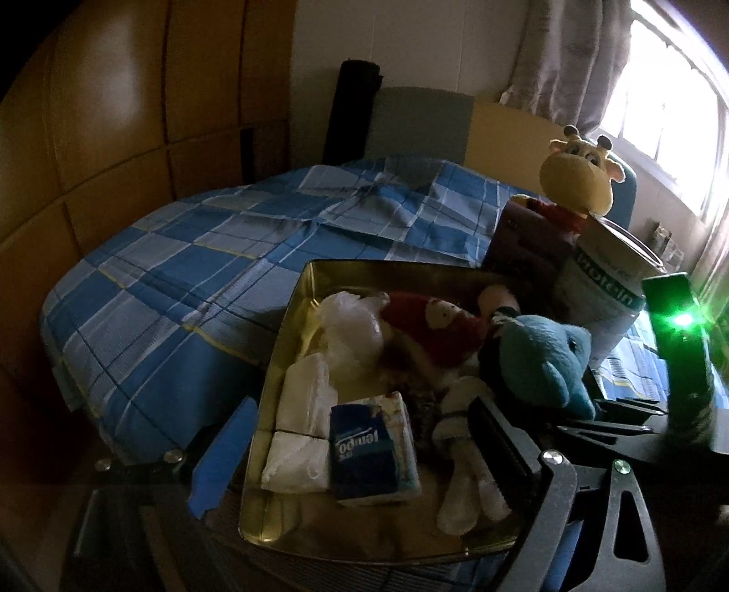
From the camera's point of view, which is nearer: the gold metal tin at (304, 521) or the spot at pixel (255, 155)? gold metal tin at (304, 521)
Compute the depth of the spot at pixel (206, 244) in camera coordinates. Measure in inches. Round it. 17
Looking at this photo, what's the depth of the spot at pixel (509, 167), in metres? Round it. 0.79
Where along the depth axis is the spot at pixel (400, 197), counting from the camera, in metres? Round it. 0.58
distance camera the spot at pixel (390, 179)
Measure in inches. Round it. 28
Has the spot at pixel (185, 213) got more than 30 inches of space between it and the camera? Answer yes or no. no
